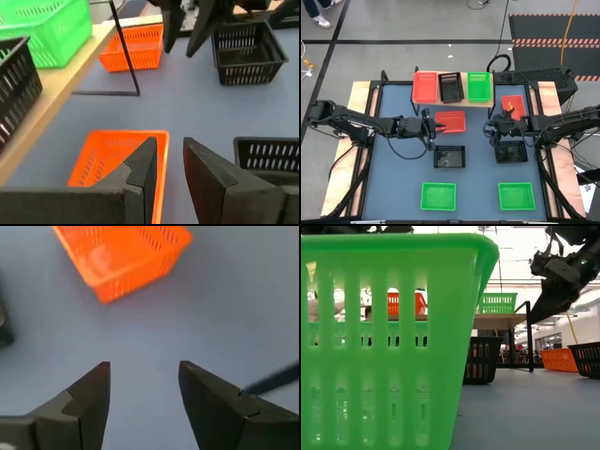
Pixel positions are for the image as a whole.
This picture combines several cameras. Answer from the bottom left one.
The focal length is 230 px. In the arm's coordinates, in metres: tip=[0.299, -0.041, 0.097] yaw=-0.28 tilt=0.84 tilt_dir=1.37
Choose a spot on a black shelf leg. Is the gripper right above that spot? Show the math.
Black shelf leg: pixel (296, 372)
Going straight down, the gripper lands at: (143, 403)
Gap right in the picture ≈ 0.135 m
Gap up in the picture ≈ 0.025 m
Picture right, in the arm's axes = (cos(yaw), sin(yaw)) = (cos(-0.28), sin(-0.28)) = (0.961, -0.276)
Picture up, in the arm's axes = (-sin(yaw), cos(yaw)) = (0.276, 0.961)
Move = gap right × picture right + gap up × picture up = 0.135 × (0.961, -0.276) + 0.025 × (0.276, 0.961) = (0.137, -0.013) m
New position = tip + move = (0.299, -0.041) + (0.137, -0.013) = (0.436, -0.054) m
Length of the move = √(0.137² + (-0.013)²) = 0.138 m
Lined up (within 0.02 m)? 0.138 ≥ 0.02, so no
